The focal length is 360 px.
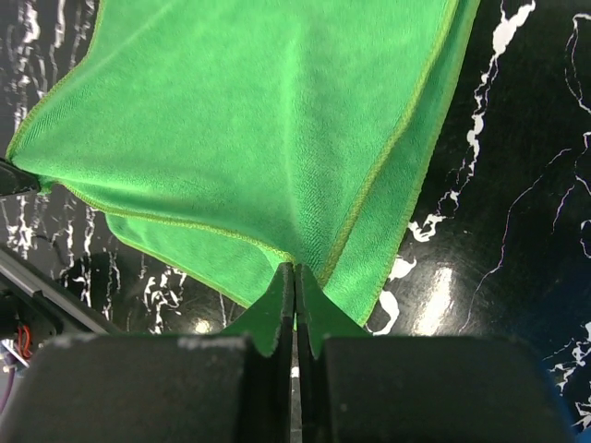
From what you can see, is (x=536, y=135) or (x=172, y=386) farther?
(x=536, y=135)

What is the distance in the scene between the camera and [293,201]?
0.697 feet

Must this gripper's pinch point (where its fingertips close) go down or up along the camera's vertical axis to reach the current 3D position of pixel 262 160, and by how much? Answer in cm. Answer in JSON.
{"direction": "up", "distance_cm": 6.2}

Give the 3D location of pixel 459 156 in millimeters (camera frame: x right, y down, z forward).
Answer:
(100, -43, 225)

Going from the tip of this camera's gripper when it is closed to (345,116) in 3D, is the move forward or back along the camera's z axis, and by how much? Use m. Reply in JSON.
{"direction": "forward", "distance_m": 0.070}

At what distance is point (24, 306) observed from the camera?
1.578ft

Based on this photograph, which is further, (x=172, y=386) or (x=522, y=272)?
(x=522, y=272)

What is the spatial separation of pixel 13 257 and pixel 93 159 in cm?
36.6

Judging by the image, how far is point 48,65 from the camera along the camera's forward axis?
403mm

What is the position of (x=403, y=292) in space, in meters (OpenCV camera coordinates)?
(0.073, 0.047, 0.253)

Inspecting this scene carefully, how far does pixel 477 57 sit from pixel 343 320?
20.0 cm

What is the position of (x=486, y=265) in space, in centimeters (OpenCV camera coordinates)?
(11.8, 2.5, 22.6)

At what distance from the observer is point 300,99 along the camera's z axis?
8.87 inches

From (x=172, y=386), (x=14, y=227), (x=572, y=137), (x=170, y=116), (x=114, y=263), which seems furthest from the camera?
(x=14, y=227)

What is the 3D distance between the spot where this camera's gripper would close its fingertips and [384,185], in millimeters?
96

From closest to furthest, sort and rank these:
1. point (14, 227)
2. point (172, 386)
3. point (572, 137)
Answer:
point (172, 386) < point (572, 137) < point (14, 227)

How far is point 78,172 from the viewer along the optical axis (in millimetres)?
251

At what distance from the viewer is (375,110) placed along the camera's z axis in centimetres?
21.6

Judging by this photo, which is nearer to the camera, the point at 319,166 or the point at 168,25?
the point at 319,166

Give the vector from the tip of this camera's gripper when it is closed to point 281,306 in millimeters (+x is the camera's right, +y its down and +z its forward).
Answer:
(-3, 3, -52)

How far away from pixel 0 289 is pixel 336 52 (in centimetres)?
54.1

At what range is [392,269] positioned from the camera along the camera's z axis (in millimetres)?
254

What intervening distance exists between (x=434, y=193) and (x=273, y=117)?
4.57 inches

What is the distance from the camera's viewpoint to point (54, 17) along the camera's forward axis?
387mm

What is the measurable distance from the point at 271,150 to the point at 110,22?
18.4cm

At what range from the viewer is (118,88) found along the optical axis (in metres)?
0.261

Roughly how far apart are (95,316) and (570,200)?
0.471 metres
